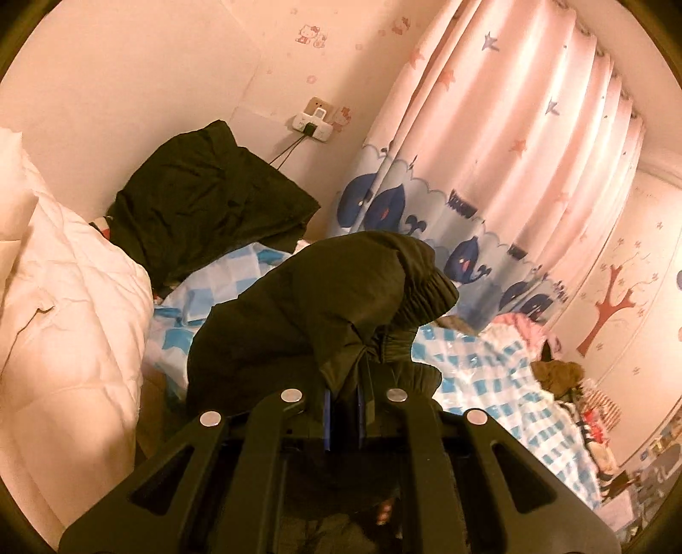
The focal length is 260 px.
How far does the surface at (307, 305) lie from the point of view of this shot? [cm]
About 12.0 cm from the camera.

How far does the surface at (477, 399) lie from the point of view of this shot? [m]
Roughly 0.747 m from the viewpoint.

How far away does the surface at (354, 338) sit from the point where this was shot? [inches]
It's about 4.1 in away.

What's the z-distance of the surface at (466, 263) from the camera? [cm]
I'd say 101.8 cm.

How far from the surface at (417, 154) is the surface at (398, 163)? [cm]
Just about 8.4 cm.

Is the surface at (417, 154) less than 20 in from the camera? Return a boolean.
false

